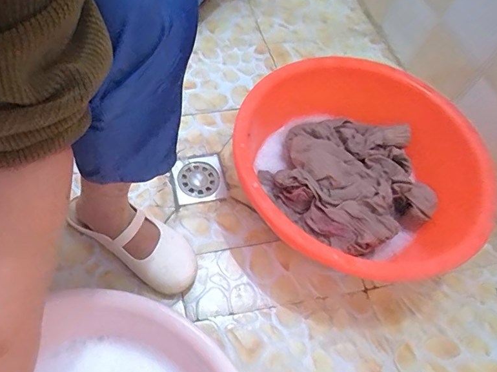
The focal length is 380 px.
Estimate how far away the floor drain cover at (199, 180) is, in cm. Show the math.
Edge pixels: (171, 185), (224, 175)
Real size ≈ 10.2 cm
Size in the image = √((224 − 171)² + (185 − 175)²) = 54 px
Depth = focal length × real size / size in the image = 380 × 10.2 / 54 = 71.8 cm
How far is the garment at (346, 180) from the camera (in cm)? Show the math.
Edge pixels: (263, 189), (432, 189)
Real size ≈ 30.7 cm
Size in the image = 432 − 263 = 169 px
Depth = focal length × real size / size in the image = 380 × 30.7 / 169 = 69.0 cm
